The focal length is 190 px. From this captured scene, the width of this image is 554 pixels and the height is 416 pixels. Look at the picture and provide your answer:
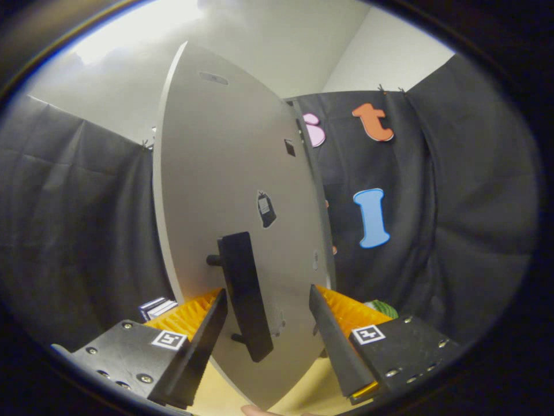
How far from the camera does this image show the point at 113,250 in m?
0.64

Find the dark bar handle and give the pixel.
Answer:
(244, 294)

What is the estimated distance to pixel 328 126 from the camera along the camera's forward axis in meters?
0.87

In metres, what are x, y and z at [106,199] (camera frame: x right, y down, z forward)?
(-0.861, -0.066, 0.667)

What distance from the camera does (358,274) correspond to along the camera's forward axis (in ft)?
2.81

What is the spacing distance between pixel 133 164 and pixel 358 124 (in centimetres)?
131.8

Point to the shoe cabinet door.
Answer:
(216, 173)

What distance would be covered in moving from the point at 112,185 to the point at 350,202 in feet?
4.05

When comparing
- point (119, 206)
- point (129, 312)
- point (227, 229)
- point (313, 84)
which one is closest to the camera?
point (227, 229)

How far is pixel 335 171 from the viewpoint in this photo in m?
0.88

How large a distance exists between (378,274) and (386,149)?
719 millimetres

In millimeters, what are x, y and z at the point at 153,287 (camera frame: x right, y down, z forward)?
(-679, 500, 797)

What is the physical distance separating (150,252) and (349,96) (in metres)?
1.51

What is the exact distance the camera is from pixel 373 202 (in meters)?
0.83

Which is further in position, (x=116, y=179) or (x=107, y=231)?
(x=116, y=179)

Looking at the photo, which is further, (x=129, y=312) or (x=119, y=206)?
(x=119, y=206)

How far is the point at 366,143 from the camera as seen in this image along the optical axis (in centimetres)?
81.9

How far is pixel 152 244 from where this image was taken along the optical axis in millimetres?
912

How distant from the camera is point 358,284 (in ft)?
2.80
